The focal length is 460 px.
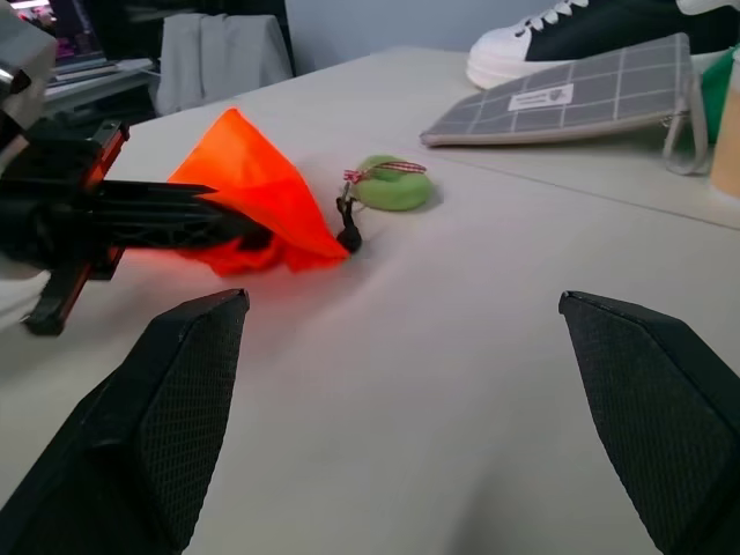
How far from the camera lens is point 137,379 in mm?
62

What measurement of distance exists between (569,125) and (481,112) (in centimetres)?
9.0

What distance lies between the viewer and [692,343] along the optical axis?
2.71 inches

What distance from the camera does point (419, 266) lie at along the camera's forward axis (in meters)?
0.27

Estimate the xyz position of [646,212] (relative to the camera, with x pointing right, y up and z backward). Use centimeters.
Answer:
(17.6, 4.0, -28.6)

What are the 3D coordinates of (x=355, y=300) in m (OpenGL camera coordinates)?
(-0.006, -0.013, -0.247)

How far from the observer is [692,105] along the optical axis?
12.34 inches

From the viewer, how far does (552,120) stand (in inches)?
14.66

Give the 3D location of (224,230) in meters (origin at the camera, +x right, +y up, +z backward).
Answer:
(-0.074, 0.024, -0.239)

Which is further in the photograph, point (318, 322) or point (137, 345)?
point (318, 322)

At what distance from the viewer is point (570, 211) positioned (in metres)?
0.30

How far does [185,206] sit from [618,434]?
0.21m

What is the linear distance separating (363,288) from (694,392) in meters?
0.20

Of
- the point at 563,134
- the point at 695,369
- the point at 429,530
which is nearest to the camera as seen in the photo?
the point at 695,369

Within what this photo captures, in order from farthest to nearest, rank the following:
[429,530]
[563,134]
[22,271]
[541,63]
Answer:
[541,63], [563,134], [22,271], [429,530]

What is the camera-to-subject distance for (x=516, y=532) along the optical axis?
13.8 cm

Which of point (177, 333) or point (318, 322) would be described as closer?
point (177, 333)

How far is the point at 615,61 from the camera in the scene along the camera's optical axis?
384 millimetres

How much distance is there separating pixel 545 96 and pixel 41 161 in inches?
14.56

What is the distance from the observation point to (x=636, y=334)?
0.07 m

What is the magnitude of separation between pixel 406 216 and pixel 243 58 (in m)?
1.07

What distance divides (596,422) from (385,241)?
0.705ft
